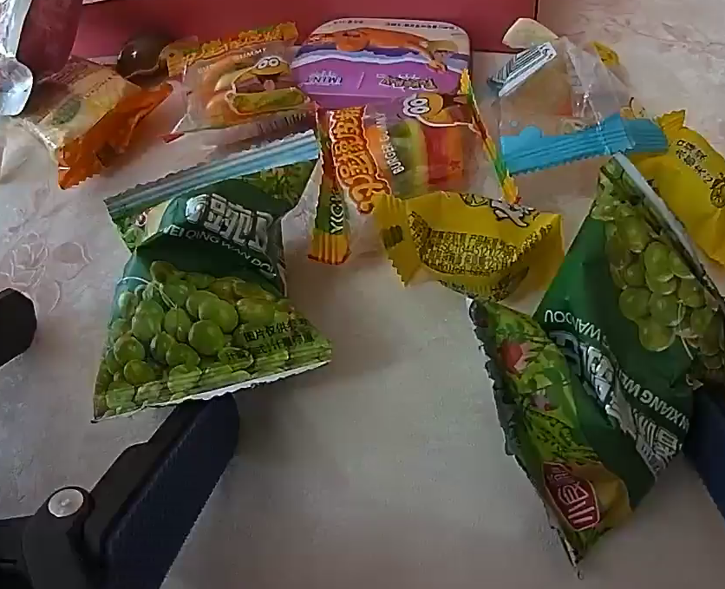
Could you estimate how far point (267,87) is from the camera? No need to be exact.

15 centimeters

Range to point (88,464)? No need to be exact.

12 centimeters

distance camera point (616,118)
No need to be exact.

11 centimeters

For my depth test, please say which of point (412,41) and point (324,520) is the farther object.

Point (412,41)

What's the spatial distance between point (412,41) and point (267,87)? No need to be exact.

5 centimeters

